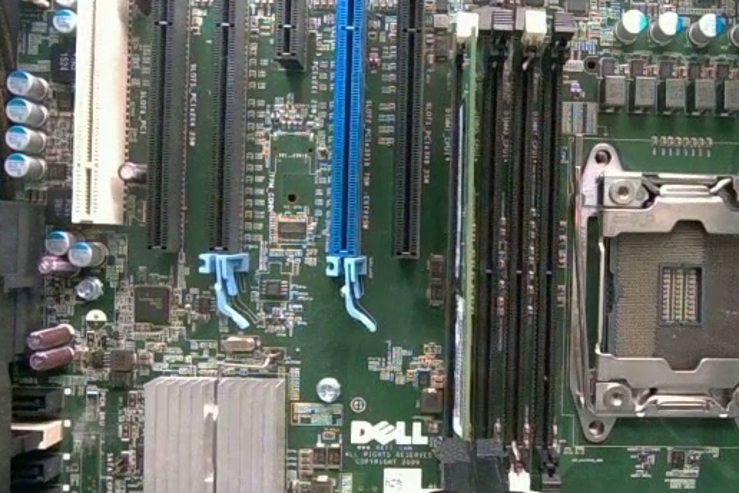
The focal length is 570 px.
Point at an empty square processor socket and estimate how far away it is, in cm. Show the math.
Pixel: (682, 290)
Endpoints: (680, 415), (682, 174)
Span in pixels = sqrt((682 - 680)^2 + (415 - 174)^2) = 241 px
Actual span ≈ 8.3 cm
Depth = focal length * actual span / span in pixels = 570 * 8.3 / 241 = 19.6 cm
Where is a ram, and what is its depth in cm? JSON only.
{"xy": [463, 252], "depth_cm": 18.0}
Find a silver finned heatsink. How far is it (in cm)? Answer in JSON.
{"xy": [214, 442], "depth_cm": 18.7}
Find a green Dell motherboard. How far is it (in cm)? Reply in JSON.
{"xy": [300, 109], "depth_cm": 19.6}
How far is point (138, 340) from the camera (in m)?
0.19
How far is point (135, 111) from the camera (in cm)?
19.4
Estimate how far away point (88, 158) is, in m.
0.18
